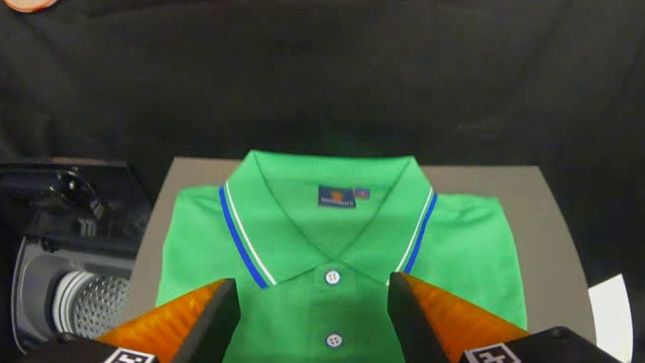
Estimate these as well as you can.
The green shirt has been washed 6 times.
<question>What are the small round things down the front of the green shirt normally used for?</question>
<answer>Fastening the shirt</answer>
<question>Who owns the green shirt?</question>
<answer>I can't tell from the photo who owns the shirt.</answer>
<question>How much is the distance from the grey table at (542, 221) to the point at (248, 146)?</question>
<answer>0.641 m</answer>
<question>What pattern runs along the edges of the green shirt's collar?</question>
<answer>The collar has a blue stripe and a white stripe running along its edges.</answer>
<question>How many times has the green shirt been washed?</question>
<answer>6 times</answer>
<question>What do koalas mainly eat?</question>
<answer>Koalas mainly eat eucalyptus leaves.</answer>
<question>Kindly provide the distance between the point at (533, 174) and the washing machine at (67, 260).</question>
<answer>0.729 m</answer>
